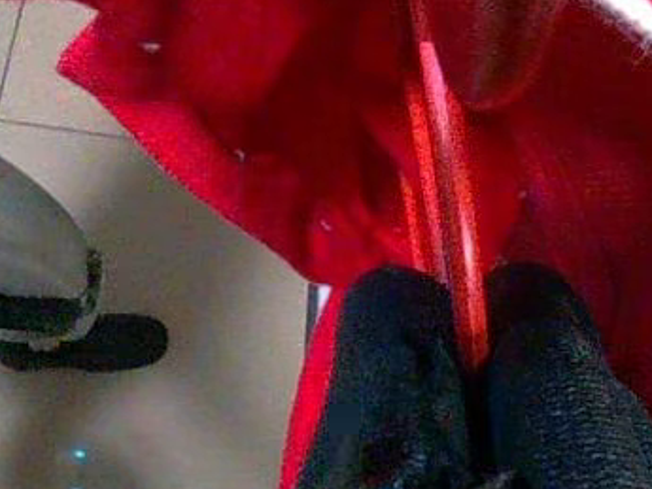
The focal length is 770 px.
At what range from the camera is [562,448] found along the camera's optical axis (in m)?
0.059

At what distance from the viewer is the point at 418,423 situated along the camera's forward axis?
0.062 meters

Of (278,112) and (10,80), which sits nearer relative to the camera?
(278,112)

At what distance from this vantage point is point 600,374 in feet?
0.219

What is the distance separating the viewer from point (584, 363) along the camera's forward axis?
0.067 m

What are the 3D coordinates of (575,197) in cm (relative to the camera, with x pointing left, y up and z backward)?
(-3.6, 0.7, -10.5)

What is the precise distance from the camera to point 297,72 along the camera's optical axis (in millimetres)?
152

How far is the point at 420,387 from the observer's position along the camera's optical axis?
0.216ft

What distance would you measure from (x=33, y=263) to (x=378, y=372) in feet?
1.670

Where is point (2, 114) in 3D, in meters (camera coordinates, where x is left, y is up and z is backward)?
(0.372, 0.152, -0.937)

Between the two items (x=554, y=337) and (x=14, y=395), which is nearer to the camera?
(x=554, y=337)

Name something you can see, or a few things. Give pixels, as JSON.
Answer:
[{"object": "slim red bar", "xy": [450, 204]}]

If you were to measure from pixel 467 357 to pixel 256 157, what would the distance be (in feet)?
0.336

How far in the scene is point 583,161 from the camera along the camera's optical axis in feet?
0.313

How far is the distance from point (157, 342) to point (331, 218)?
665 millimetres

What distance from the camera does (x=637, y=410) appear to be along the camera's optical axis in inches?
2.60

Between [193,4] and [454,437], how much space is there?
98 mm

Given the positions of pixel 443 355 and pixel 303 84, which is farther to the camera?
pixel 303 84
